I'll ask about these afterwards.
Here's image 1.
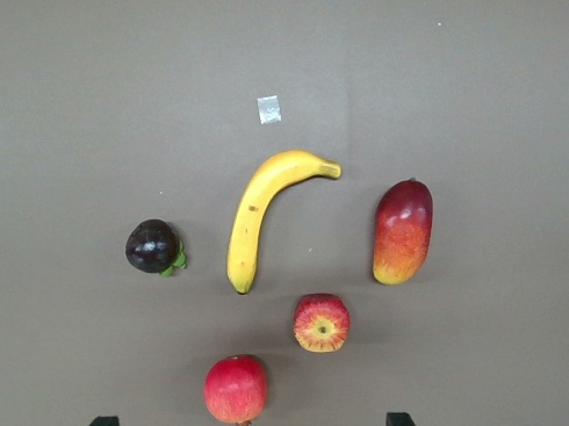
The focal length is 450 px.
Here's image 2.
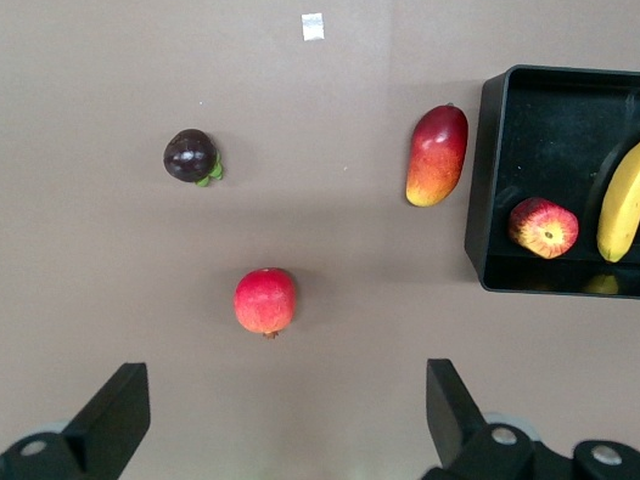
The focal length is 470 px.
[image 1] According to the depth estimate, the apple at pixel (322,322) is 505mm from the camera.
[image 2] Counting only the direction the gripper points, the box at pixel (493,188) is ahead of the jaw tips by 341mm.
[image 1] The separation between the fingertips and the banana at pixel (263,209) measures 369mm.
